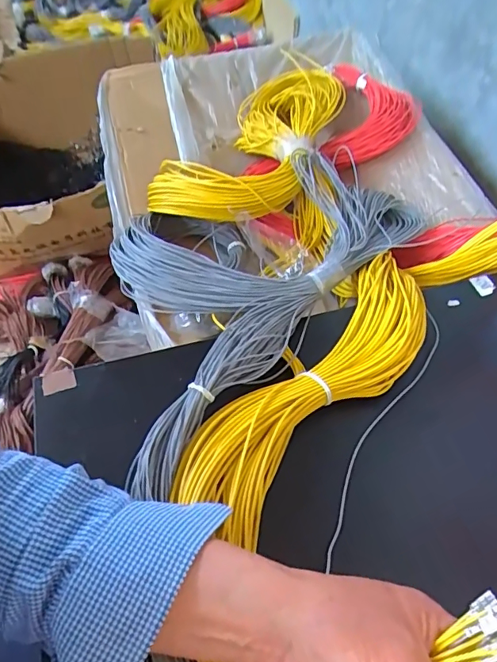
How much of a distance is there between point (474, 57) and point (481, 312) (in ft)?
1.742

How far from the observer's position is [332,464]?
38.9cm

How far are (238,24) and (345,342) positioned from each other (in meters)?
1.625

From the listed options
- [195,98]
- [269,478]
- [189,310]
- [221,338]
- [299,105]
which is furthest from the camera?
[195,98]

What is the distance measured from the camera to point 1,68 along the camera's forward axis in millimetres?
1080

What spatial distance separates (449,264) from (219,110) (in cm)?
49.5

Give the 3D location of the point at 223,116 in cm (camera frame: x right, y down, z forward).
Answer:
(-4.2, -36.7, 82.8)

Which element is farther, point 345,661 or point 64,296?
point 64,296

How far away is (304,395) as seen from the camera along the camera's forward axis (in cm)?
39.7

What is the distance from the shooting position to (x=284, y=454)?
389mm

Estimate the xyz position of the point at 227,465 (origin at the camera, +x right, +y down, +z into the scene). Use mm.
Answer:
(-16, 102, 366)

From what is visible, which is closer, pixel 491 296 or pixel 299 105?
pixel 491 296

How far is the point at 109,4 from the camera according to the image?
6.494 ft

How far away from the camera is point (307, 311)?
47.5cm

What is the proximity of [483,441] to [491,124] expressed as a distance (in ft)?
1.866

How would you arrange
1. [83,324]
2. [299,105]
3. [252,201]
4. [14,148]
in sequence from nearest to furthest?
1. [252,201]
2. [299,105]
3. [83,324]
4. [14,148]

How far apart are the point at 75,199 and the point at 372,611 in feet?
2.806

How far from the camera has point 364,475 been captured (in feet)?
1.260

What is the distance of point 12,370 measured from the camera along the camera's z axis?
0.921m

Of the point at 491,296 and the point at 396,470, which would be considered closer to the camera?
the point at 396,470

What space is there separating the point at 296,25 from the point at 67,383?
1471 millimetres

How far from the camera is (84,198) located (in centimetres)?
91.3

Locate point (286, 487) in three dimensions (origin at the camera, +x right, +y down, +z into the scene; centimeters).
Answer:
(3.0, 12.3, 37.9)
